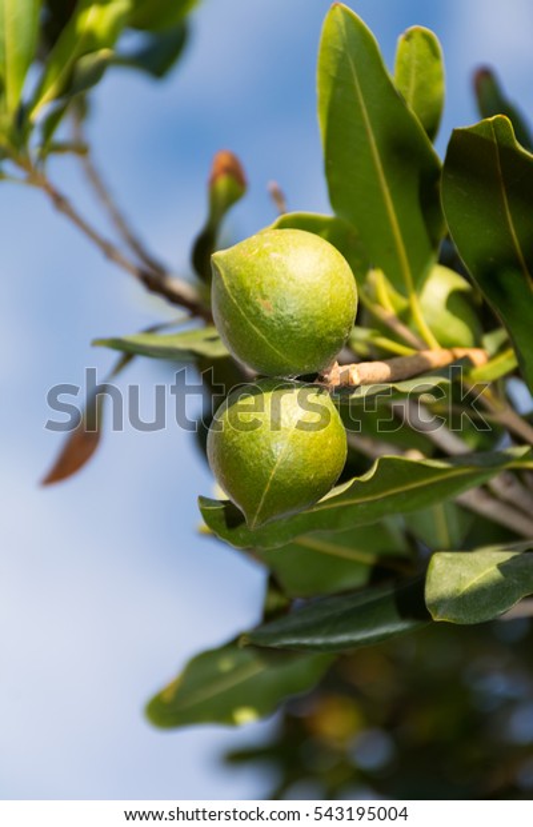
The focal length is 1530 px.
Need depth of the green leaf at pixel (x=347, y=620) from the camera. (Unit: inches) Answer: 14.8 inches.
Would you say the green macadamia nut at pixel (x=276, y=447) or the surface at (x=399, y=548) is farther from the camera? Answer: The surface at (x=399, y=548).
How far is the green macadamia nut at pixel (x=276, y=447) to the green leaf at pixel (x=347, y=620) in inches? Answer: 3.0 inches.
what is distance between the thin twig at pixel (x=120, y=259) and the surface at (x=457, y=176)
(Unit: inches) Answer: 4.8 inches.
Estimate depth: the surface at (x=207, y=680). (Unit: inches) Answer: 18.9 inches.
What's the z-distance of the surface at (x=457, y=176) from the camera in inches? Answer: 13.8 inches.
is the thin twig at pixel (x=120, y=259) behind the surface at (x=345, y=512) depth-wise
(Y/N) Answer: Y.
